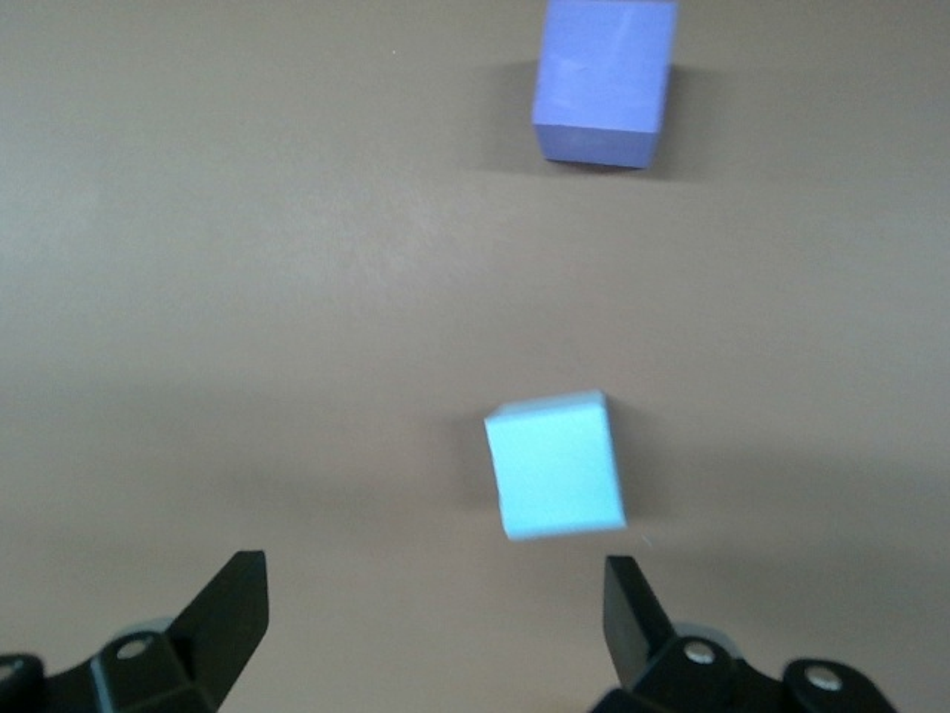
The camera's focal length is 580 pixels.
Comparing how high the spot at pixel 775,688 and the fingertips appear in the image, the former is lower.
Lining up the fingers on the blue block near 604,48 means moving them 2.8 inches to the right and 7.6 inches up.
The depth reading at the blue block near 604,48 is 10.6 inches.
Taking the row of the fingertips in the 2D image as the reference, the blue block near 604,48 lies above it.
